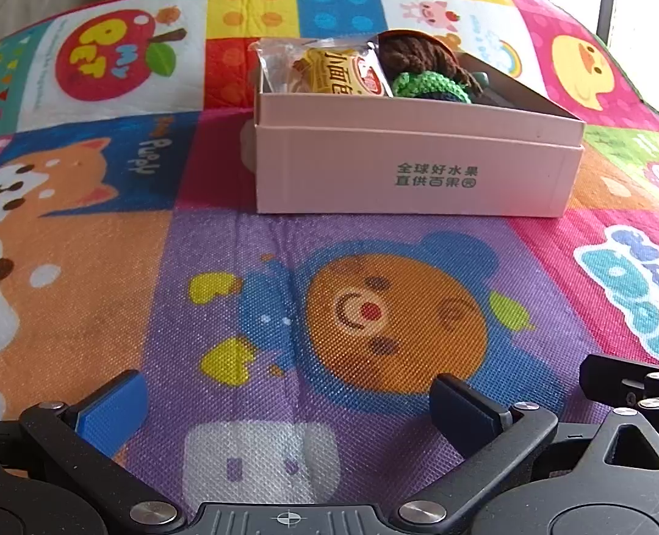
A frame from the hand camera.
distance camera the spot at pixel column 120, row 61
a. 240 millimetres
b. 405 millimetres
b.
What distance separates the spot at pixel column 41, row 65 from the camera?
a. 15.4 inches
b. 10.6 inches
a.
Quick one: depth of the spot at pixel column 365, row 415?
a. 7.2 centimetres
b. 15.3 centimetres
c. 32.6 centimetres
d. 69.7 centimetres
b.
